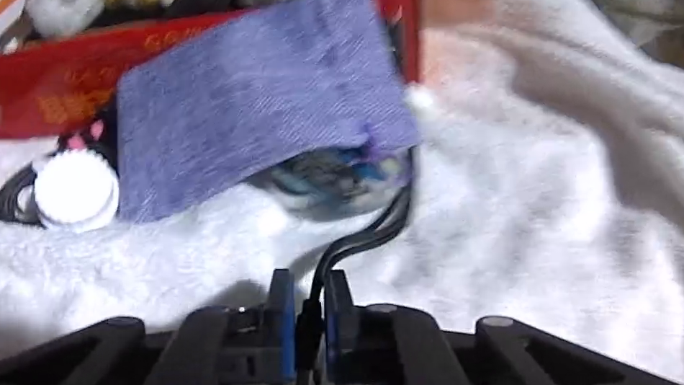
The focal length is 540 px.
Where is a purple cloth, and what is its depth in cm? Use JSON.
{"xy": [288, 80], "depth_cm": 24.1}
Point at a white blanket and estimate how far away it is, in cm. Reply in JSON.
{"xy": [659, 216], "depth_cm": 18.5}
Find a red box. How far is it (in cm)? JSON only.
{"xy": [47, 89], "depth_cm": 30.7}
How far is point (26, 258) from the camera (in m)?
0.205
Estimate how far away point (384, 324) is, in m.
0.097
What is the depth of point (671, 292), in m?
0.156
